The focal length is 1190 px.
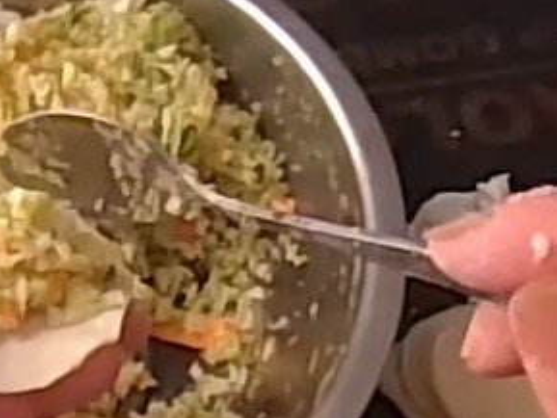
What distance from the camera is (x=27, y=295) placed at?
0.965 feet

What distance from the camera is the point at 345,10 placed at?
510mm

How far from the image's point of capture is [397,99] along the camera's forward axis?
486 millimetres

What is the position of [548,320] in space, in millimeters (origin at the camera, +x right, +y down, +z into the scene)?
(41, 18, 197)

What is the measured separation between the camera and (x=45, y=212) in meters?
0.294

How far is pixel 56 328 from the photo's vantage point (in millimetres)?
298

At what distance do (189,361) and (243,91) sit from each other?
93mm

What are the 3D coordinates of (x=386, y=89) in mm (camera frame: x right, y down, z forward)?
(41, -47, 490)

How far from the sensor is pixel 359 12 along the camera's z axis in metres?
0.510

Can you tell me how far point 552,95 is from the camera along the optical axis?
0.491 metres

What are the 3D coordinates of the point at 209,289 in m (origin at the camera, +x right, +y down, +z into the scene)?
(-0.024, 0.028, 0.417)

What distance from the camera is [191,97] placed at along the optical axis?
0.389 meters

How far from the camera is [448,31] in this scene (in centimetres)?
50.8
